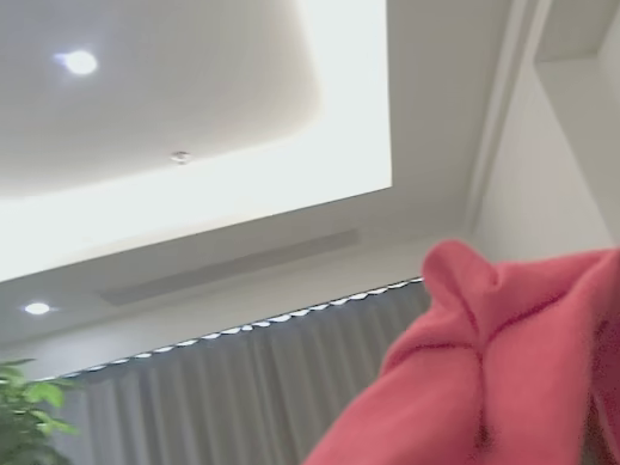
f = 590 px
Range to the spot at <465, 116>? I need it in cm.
The camera sees the spot at <465, 116> at a depth of 291.9 cm.
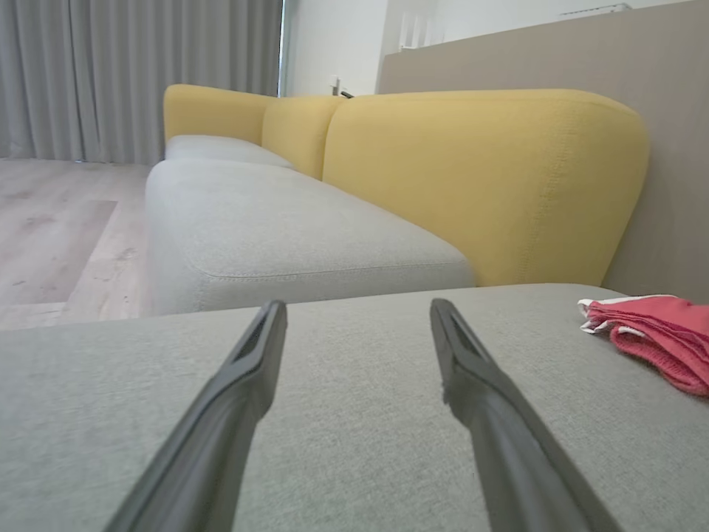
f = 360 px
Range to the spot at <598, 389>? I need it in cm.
The camera sees the spot at <598, 389> at a depth of 26.4 cm.
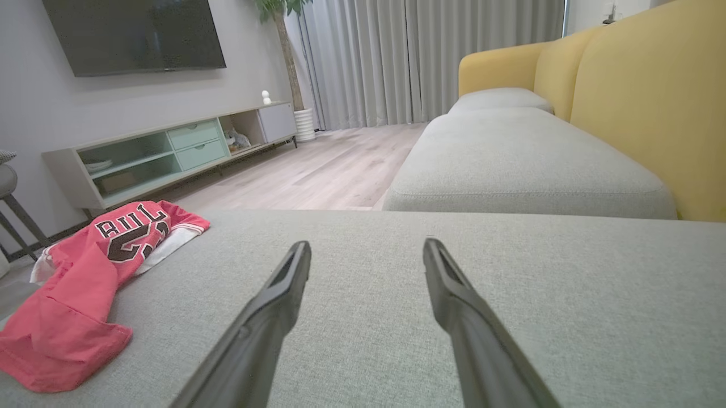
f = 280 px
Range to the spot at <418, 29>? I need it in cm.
The camera sees the spot at <418, 29> at a depth of 317.2 cm.
